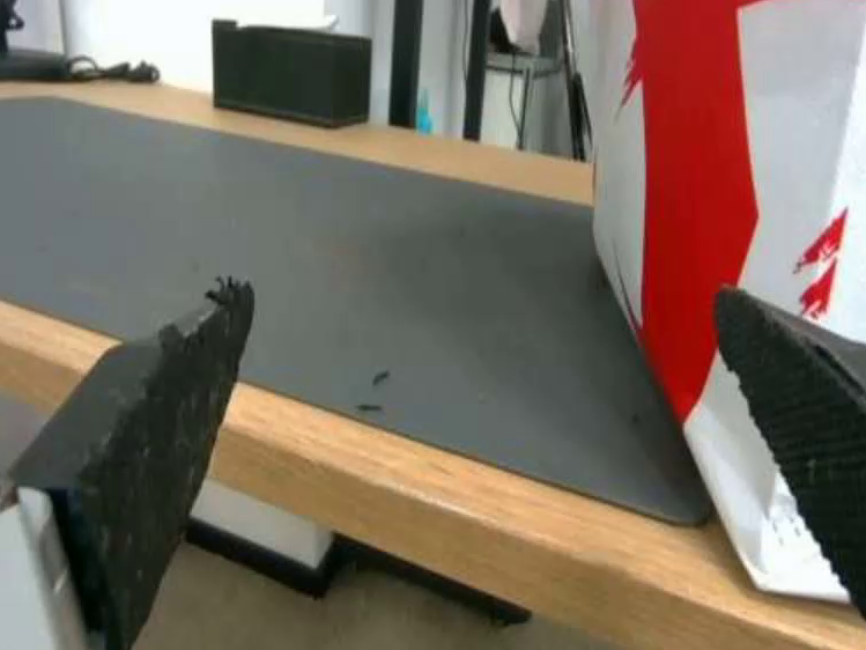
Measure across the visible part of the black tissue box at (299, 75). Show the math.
True size ≈ 22.9 cm
Edges: (212, 66), (369, 84)
Apparent size = sqrt((369 - 212)^2 + (84 - 66)^2) = 158 px
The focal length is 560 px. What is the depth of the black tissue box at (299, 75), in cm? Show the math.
Depth = focal length * true size / apparent size = 560 * 22.9 / 158 = 81.2 cm
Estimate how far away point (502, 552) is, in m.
0.19
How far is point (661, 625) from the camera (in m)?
0.17
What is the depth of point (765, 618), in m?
0.17
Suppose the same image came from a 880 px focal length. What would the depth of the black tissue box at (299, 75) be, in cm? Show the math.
Depth = focal length * true size / apparent size = 880 * 22.9 / 158 = 127.5 cm
